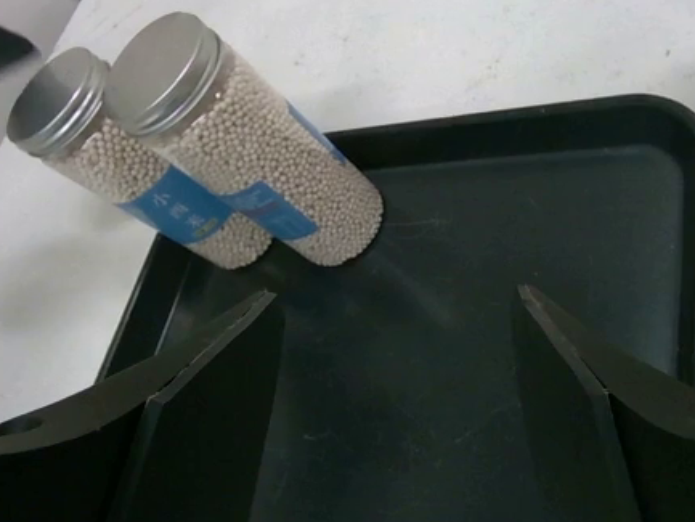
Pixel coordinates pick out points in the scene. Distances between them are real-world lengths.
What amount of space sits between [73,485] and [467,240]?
0.277 meters

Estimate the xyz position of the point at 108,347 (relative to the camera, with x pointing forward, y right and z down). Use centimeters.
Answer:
(45.8, -16.3, 5.9)

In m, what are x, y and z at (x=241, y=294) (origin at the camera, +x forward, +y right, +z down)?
(0.405, -0.065, 0.020)

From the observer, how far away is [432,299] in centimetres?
32.3

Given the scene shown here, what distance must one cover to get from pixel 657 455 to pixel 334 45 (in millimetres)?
446

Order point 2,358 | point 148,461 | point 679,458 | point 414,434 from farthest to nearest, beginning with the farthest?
1. point 2,358
2. point 414,434
3. point 148,461
4. point 679,458

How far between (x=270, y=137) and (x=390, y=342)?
0.119 metres

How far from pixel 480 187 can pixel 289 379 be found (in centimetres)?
14.8

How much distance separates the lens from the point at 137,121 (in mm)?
265

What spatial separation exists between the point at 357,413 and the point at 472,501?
75mm

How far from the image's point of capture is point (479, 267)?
315 millimetres

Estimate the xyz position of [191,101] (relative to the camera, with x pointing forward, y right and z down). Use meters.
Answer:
(0.261, -0.063, -0.065)

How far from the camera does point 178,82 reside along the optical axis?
25.5 centimetres

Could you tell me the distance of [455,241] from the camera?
0.330 meters

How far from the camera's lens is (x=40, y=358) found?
49.8 cm

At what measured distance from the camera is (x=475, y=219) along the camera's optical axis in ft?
1.077

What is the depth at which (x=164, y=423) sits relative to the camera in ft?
0.285

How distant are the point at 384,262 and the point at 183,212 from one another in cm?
11.5

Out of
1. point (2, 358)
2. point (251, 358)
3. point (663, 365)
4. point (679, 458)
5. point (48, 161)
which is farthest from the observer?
point (2, 358)

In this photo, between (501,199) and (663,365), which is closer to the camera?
(663,365)

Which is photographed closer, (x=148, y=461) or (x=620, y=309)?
(x=148, y=461)

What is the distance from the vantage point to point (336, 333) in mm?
350

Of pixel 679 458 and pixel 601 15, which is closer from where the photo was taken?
pixel 679 458
